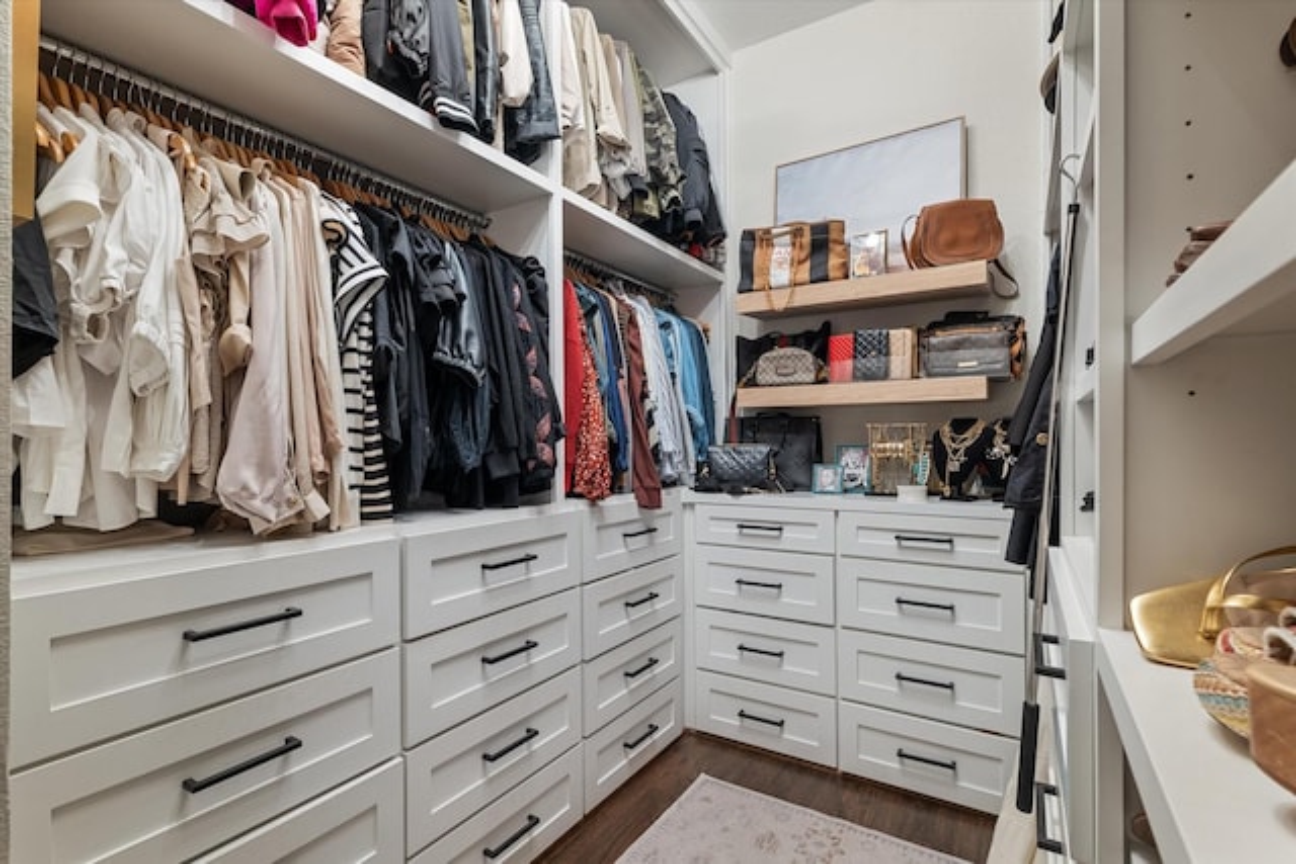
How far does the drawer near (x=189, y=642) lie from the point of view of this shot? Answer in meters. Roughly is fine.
Approx. 1.01 m
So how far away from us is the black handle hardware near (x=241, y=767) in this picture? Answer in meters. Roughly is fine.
Approx. 1.05 m
